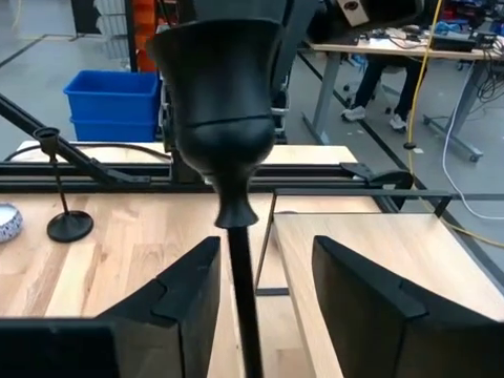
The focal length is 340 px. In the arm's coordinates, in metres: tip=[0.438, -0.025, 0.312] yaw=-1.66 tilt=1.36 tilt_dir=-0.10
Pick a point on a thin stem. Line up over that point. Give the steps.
Thin stem: at (240, 294)
Going straight down, the gripper lands at: (265, 249)
Error right in the image ≈ -0.008 m
Error up in the image ≈ -0.019 m
Image right, in the arm's axes = (cos(yaw), sin(yaw)) = (cos(-1.66), sin(-1.66)) = (-0.089, -0.996)
Image up, in the arm's axes = (-sin(yaw), cos(yaw)) = (0.996, -0.089)
Move = error right × image right + error up × image up = -0.008 × (-0.089, -0.996) + (-0.019) × (0.996, -0.089) = (-0.018, 0.010) m
Goal = tip + move = (0.438, -0.025) + (-0.018, 0.010) = (0.420, -0.015) m
Distance to move = √((-0.018)² + 0.010²) = 0.021 m
Lined up already (within 0.02 m)? 0.021 ≥ 0.02, so no
